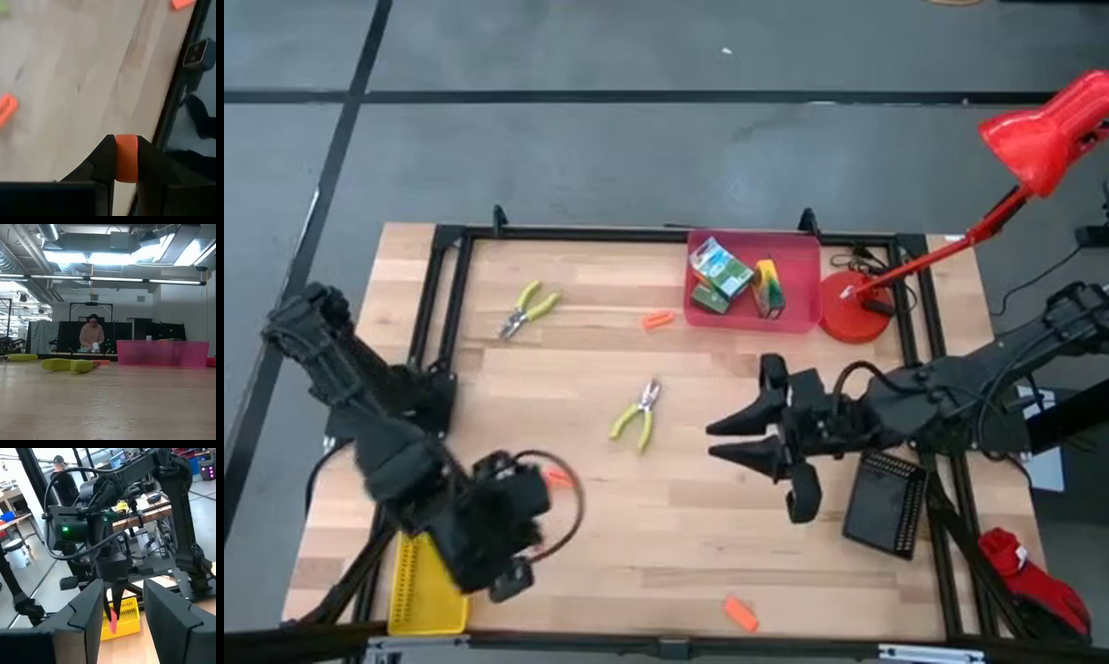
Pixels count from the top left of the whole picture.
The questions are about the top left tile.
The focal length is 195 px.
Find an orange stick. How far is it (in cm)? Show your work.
Pixel: (126, 157)
Endpoints: (126, 134), (126, 182)
Apparent span = 182 - 134 = 48 px
Physical span ≈ 2.3 cm
Depth = focal length · physical span / apparent span = 195 · 2.3 / 48 = 9.3 cm
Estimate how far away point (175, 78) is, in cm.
34.9
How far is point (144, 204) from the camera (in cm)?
7.8
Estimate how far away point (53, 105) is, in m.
0.29
